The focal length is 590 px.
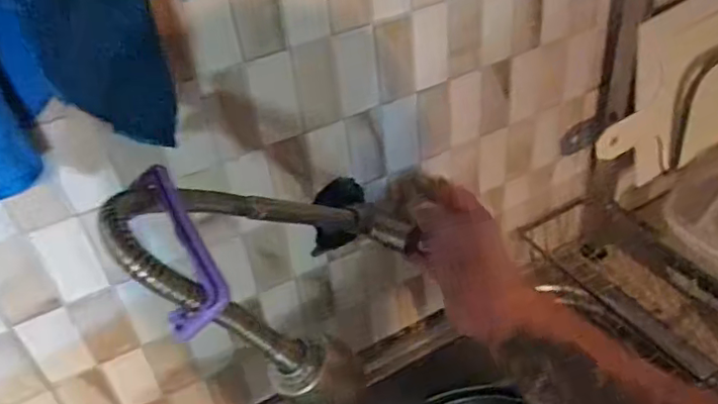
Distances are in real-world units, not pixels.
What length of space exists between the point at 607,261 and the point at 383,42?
1.437 feet

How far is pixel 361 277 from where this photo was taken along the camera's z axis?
63.8 cm

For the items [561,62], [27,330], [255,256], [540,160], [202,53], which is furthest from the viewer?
[540,160]

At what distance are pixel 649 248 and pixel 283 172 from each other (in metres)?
0.463

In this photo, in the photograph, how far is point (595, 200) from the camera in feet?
2.428

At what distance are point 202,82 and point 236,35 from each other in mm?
42

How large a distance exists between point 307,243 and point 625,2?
40.2cm

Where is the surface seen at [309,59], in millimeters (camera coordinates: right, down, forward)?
(-39, -114, 472)

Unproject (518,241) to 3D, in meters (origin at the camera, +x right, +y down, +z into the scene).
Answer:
(0.191, 0.048, 0.710)

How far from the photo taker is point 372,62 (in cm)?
50.2

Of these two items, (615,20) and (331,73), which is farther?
(615,20)

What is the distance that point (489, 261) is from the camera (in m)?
0.459

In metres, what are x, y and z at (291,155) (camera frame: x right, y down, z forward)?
(-0.057, -0.040, 0.506)

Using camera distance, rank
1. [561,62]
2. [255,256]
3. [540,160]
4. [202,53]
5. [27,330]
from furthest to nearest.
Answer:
[540,160]
[561,62]
[255,256]
[27,330]
[202,53]

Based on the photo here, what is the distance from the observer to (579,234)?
763 millimetres

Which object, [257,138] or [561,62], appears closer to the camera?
[257,138]

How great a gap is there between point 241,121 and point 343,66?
97mm

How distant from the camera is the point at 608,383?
330 millimetres

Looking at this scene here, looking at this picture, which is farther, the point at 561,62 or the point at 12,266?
the point at 561,62

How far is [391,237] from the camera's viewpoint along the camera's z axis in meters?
0.520

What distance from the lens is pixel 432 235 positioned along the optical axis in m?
0.494

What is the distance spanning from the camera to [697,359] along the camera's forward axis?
0.659 m

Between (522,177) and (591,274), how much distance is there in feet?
0.594
